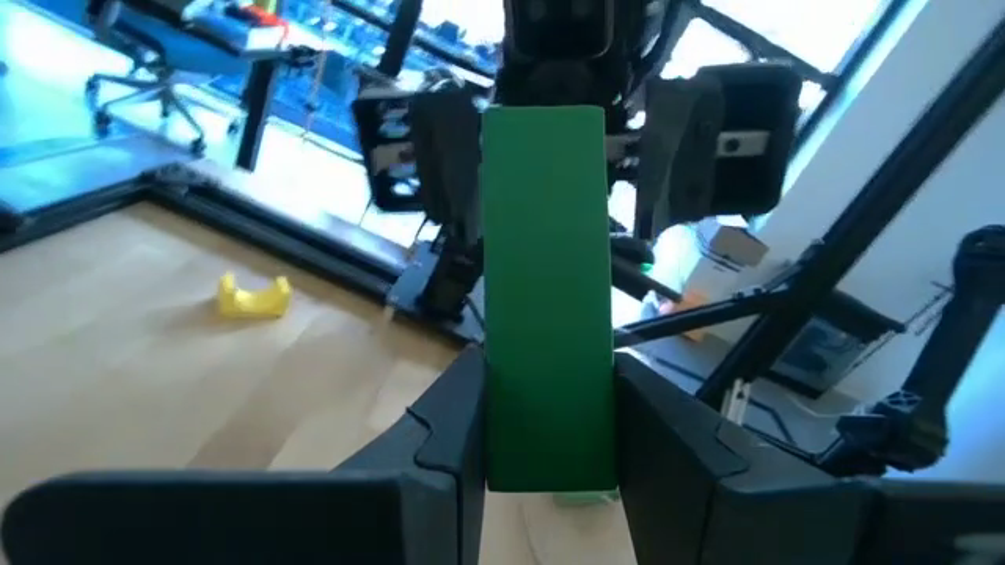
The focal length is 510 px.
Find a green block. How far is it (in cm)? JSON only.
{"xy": [550, 347], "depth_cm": 9.4}
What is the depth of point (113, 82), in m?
2.603
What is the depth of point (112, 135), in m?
2.380
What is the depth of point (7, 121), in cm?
211.4
